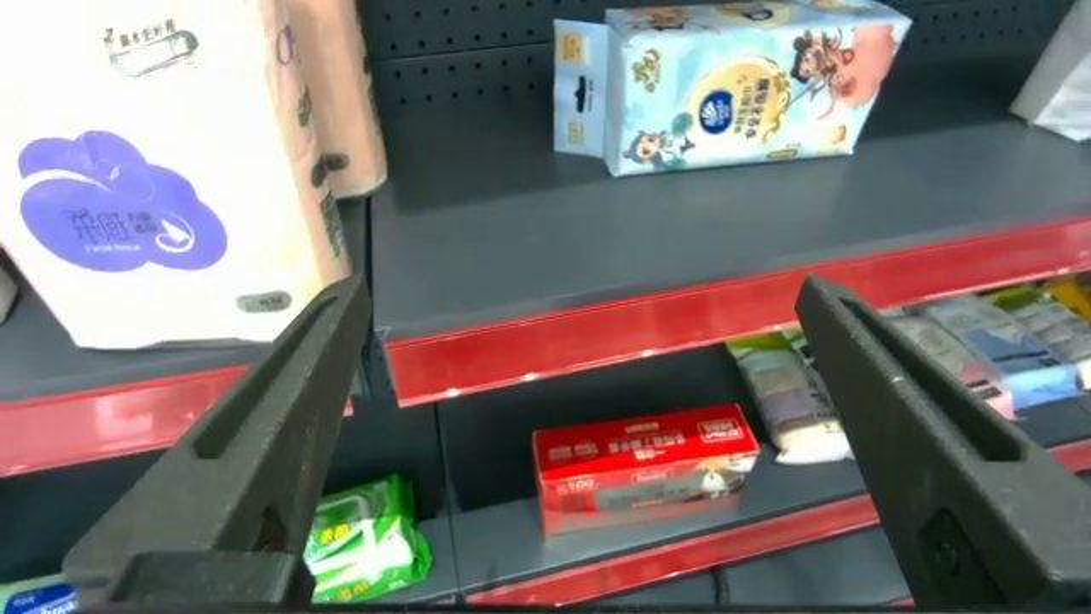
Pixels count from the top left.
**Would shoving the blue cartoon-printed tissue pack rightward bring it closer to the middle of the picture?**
no

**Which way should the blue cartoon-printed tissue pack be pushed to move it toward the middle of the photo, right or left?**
left

